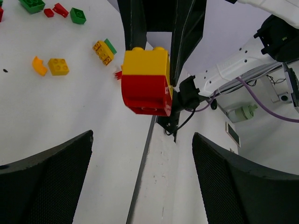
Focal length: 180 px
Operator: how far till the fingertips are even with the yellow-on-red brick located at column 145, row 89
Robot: 12 millimeters
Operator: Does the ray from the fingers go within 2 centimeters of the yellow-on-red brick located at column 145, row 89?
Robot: no
